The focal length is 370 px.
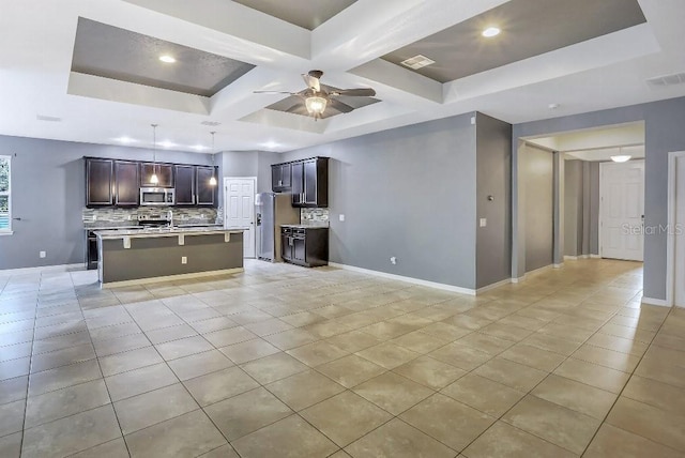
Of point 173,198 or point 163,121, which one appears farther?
point 173,198

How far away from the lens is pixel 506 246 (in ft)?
20.5

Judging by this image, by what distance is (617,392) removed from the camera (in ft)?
8.67

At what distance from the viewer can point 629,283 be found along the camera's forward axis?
6320 mm

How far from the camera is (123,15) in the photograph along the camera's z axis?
9.04ft

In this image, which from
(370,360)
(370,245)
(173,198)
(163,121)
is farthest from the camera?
(173,198)

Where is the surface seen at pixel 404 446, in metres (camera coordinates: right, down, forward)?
(0.34, 1.20, 2.04)

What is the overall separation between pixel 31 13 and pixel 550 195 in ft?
27.3

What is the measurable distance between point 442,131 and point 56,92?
5275mm

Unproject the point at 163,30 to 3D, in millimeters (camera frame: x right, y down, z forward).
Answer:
(-1445, -1600, 2992)

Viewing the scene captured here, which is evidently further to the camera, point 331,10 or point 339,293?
point 339,293

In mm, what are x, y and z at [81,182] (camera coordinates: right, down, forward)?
(-5590, -999, 7965)

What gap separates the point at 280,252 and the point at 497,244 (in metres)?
4.85

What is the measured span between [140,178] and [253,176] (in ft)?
8.31

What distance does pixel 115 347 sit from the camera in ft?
11.4

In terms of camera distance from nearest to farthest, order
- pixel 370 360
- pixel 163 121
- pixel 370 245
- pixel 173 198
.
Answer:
pixel 370 360
pixel 163 121
pixel 370 245
pixel 173 198

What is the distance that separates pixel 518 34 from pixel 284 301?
4.13 m

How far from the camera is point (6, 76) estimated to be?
4031 mm

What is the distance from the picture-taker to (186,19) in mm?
2848

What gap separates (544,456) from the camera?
1.96 meters

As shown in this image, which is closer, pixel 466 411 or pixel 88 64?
pixel 466 411

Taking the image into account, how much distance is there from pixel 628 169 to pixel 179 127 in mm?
10041

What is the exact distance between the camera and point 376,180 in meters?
7.02
